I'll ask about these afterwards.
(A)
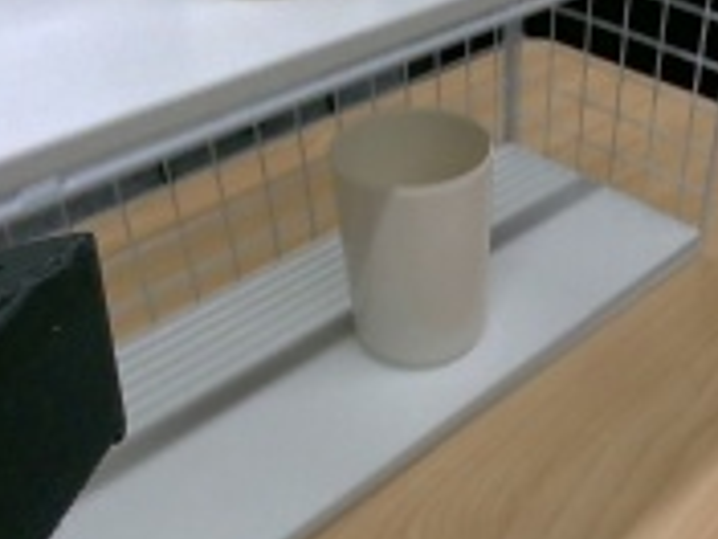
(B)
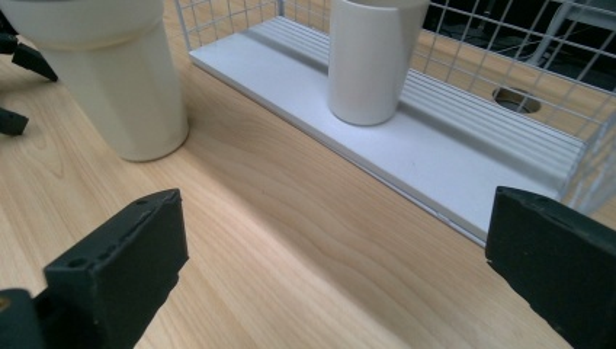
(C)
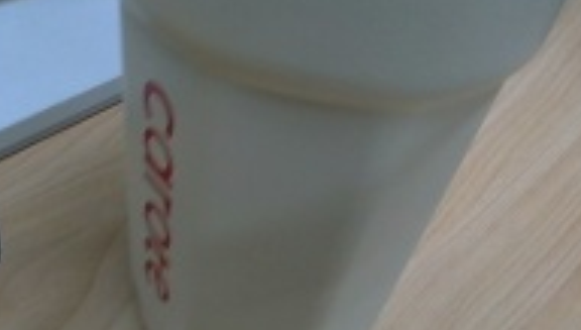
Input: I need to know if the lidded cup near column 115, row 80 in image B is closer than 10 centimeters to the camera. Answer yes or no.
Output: no
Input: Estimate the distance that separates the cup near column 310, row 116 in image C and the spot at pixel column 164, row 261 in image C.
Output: Around 6 centimeters.
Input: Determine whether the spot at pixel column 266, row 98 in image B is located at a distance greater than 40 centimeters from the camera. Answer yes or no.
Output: no
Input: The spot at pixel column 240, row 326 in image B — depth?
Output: Approximately 19 centimeters.
